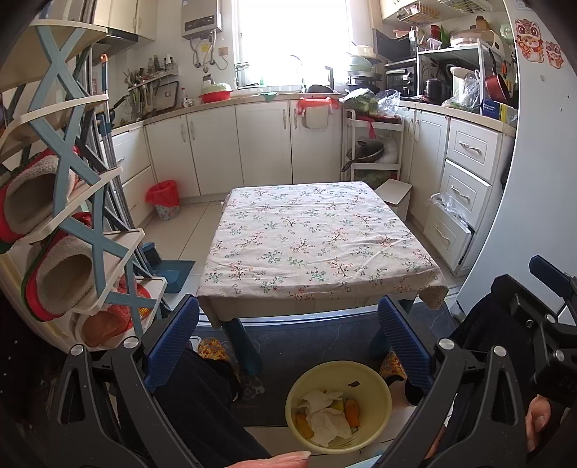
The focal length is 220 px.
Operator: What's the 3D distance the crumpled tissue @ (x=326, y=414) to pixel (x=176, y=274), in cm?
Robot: 87.4
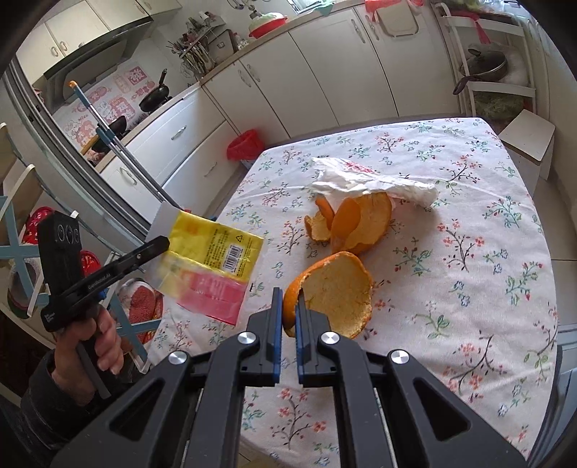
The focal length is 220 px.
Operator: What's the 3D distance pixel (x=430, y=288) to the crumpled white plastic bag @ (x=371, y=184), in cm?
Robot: 10.4
